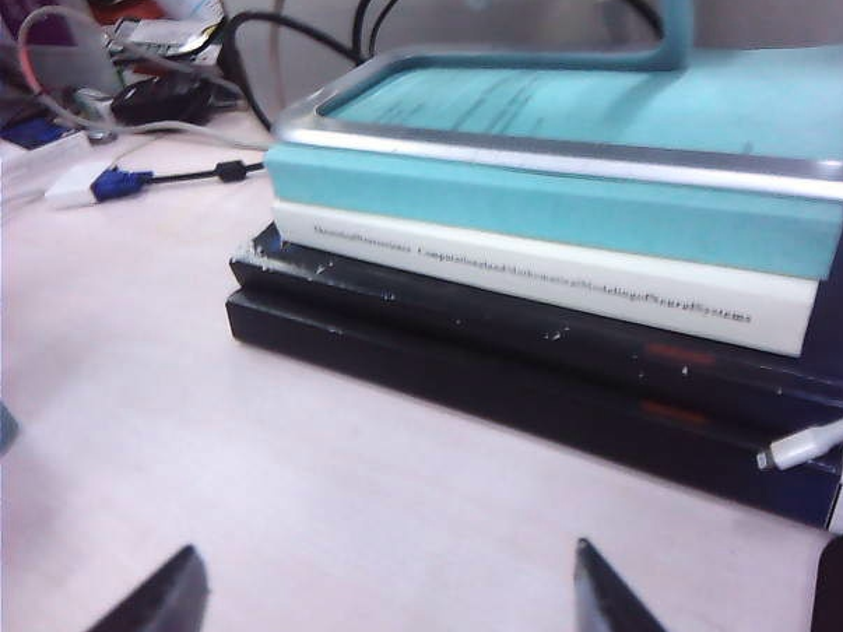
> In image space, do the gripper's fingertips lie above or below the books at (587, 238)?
Below.
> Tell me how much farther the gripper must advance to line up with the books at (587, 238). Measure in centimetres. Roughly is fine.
17cm.
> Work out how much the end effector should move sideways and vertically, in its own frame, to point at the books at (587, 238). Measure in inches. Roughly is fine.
Right by 2in; down by 1in.
